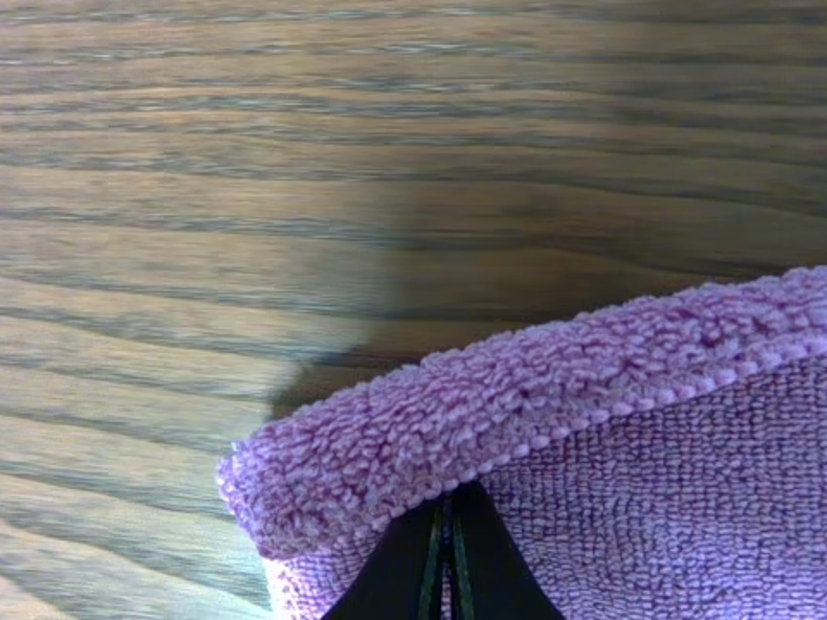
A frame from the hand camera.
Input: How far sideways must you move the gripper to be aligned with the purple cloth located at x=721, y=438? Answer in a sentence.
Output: The off-center distance of the purple cloth from the gripper centerline is 0.043 meters right.
